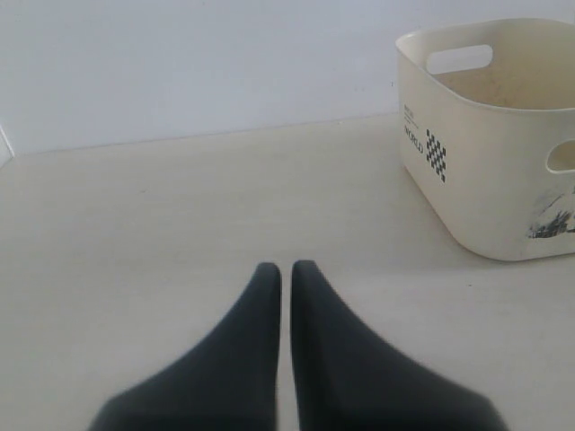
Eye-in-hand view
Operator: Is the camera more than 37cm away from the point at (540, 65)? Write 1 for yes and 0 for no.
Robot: 1
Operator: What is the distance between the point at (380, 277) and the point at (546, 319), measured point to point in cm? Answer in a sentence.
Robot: It comes to 12.6cm.
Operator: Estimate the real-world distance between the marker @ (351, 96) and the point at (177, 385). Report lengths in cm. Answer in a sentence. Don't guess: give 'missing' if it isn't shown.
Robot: missing
